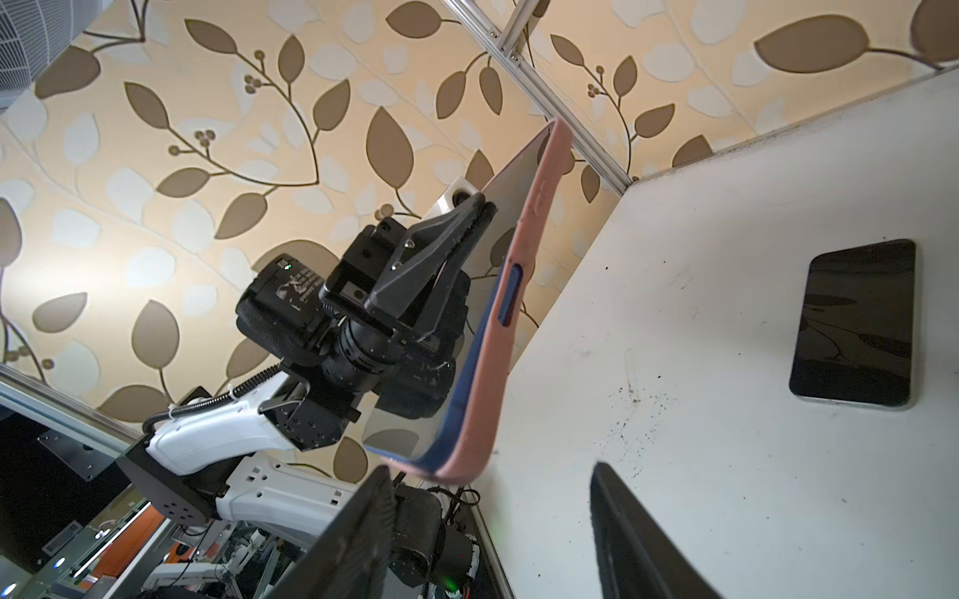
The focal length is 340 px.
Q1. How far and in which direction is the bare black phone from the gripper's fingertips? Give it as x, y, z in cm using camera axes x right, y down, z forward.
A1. 30.9, -2.7, 19.0

